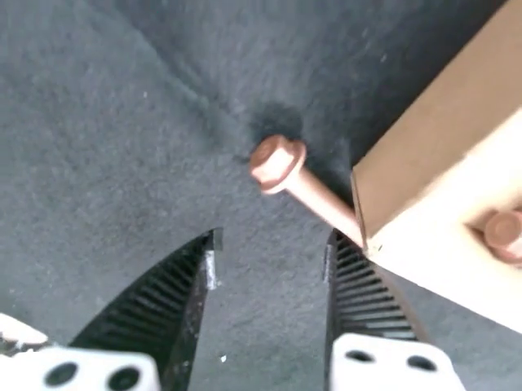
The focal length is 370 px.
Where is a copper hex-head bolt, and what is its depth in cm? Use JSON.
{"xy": [502, 231], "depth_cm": 11.9}
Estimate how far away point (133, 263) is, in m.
0.166
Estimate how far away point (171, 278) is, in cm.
10.1
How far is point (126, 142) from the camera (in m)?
0.131
